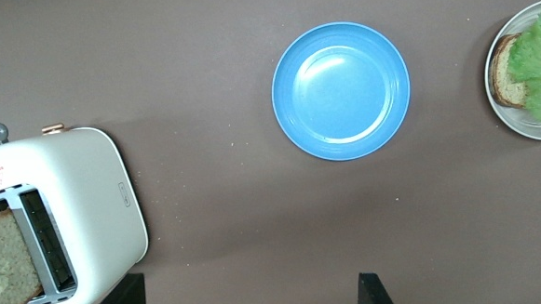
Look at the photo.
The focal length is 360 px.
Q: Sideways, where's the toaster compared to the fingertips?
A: left by 24.2 cm
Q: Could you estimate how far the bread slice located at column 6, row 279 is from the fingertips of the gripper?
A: 38.1 cm
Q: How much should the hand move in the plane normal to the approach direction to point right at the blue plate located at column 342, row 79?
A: right by 10.8 cm, up by 12.6 cm
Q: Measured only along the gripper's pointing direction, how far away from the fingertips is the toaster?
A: 25.9 cm
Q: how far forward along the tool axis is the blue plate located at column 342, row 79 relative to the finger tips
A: 38.4 cm
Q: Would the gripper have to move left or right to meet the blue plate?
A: right
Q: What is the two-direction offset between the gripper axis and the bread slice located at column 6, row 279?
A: left by 28.8 cm, down by 10.8 cm
